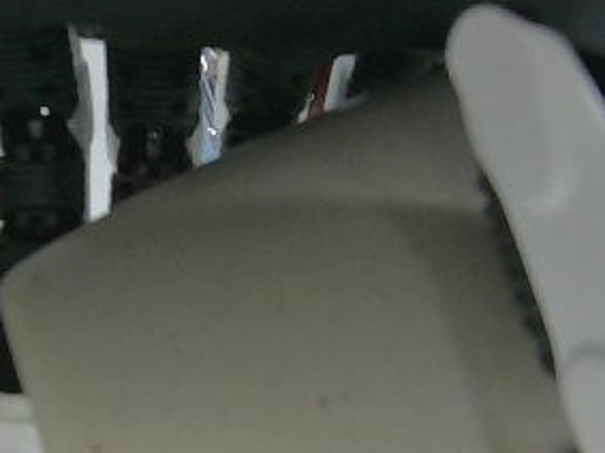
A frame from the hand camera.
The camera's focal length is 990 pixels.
What depth does the camera see pixel (537, 41) at?
It's roughly 8.0 centimeters from the lens.
Depth to pixel (432, 161), please.
Depth: 10.9 centimeters.
At what distance from the camera does pixel (266, 364) appear?
Maybe 10.7 centimeters.
How far is pixel (193, 443) from me, looking through this camera?
10.8 centimeters, roughly.
From the camera, how far is pixel (172, 20)?
The depth is 9.8 centimeters.
